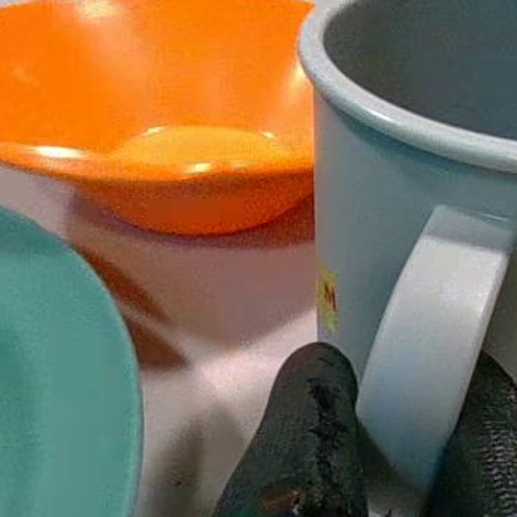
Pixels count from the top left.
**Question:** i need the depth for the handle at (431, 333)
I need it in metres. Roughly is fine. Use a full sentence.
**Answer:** The distance from the camera to the handle at (431, 333) is 0.07 m.

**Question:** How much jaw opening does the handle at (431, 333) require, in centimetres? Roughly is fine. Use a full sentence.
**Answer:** The width of the handle at (431, 333) is 1 cm.

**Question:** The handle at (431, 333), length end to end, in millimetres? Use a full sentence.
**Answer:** Tip to tip, the handle at (431, 333) measures about 34 mm.

